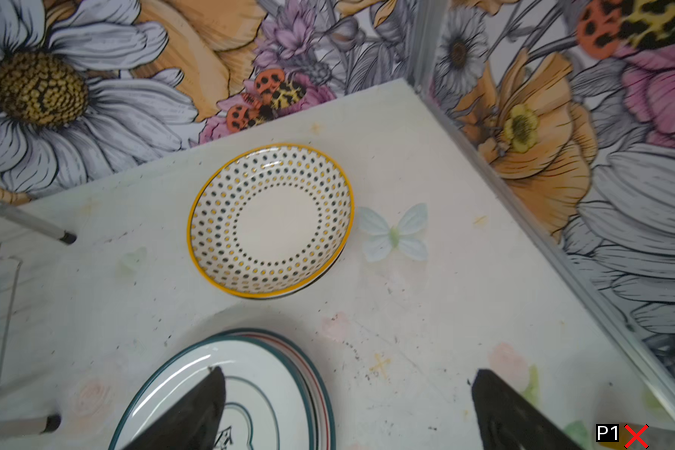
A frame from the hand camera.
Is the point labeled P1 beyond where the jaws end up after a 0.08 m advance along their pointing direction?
Nope
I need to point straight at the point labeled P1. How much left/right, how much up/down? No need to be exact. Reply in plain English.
Shift 0.25 m to the right and 0.15 m down.
